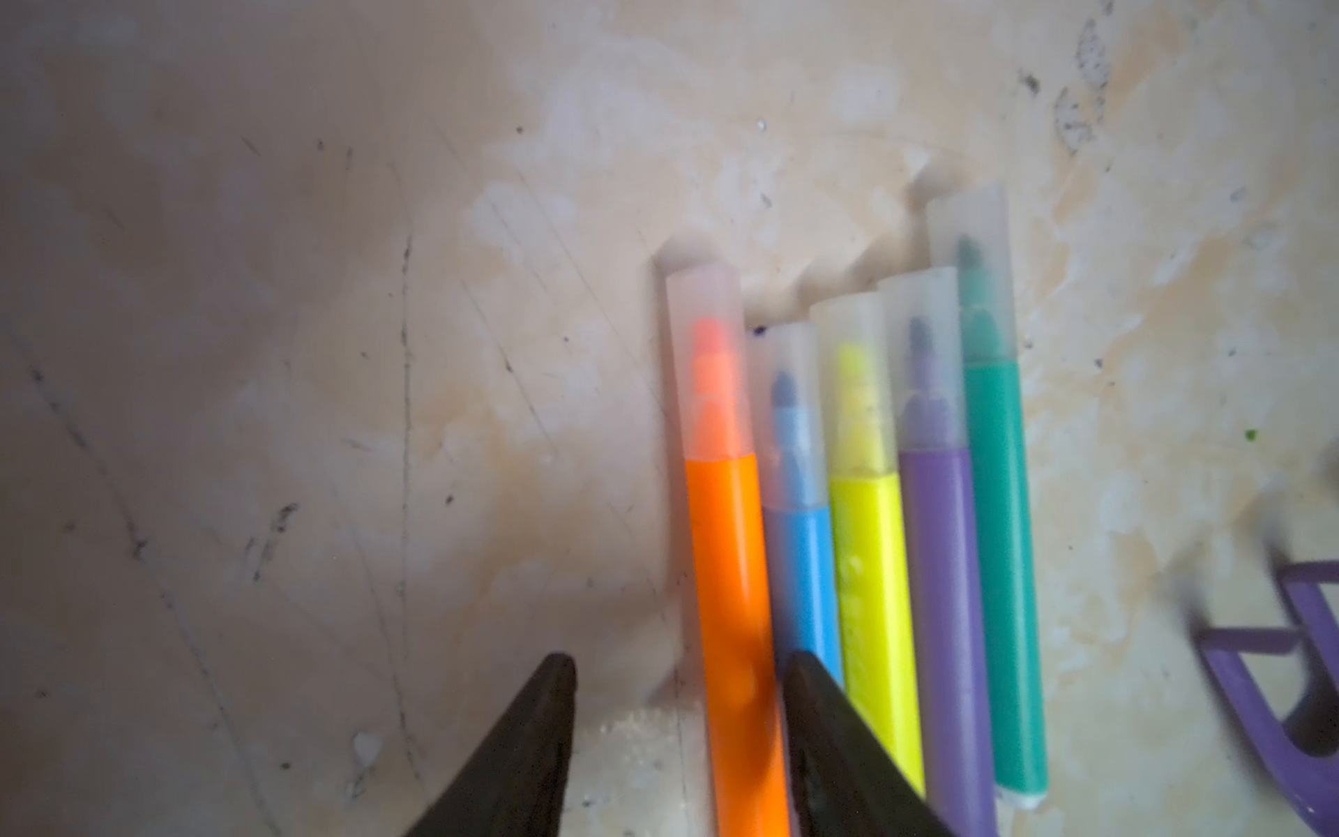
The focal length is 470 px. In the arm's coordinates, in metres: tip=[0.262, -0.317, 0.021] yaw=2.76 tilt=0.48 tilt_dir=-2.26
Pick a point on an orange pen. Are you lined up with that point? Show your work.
Orange pen: pixel (727, 580)
Spot straight below the gripper: (669, 652)
Gap right in the picture ≈ 0.010 m
Gap up in the picture ≈ 0.019 m
Picture right, in the arm's axes = (cos(yaw), sin(yaw)) = (cos(2.76), sin(2.76)) = (-0.928, 0.372)
Picture up, in the arm's axes = (-sin(yaw), cos(yaw)) = (-0.372, -0.928)
Move = gap right · picture right + gap up · picture up = 0.010 · (-0.928, 0.372) + 0.019 · (-0.372, -0.928) = (-0.016, -0.014) m
New position = tip + move = (0.262, -0.317) + (-0.016, -0.014) = (0.246, -0.331) m
Length of the move = √((-0.016)² + (-0.014)²) = 0.021 m
Lined up (within 0.02 m)? 0.021 ≥ 0.02, so no
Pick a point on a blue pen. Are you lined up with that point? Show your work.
Blue pen: pixel (804, 565)
Spot straight below the gripper: (669, 652)
Gap right in the picture ≈ 0.026 m
Gap up in the picture ≈ 0.021 m
Picture right, in the arm's axes = (cos(yaw), sin(yaw)) = (cos(2.76), sin(2.76)) = (-0.928, 0.372)
Picture up, in the arm's axes = (-sin(yaw), cos(yaw)) = (-0.372, -0.928)
Move = gap right · picture right + gap up · picture up = 0.026 · (-0.928, 0.372) + 0.021 · (-0.372, -0.928) = (-0.032, -0.010) m
New position = tip + move = (0.262, -0.317) + (-0.032, -0.010) = (0.230, -0.327) m
Length of the move = √((-0.032)² + (-0.010)²) = 0.034 m
Lined up (within 0.02 m)? 0.034 ≥ 0.02, so no
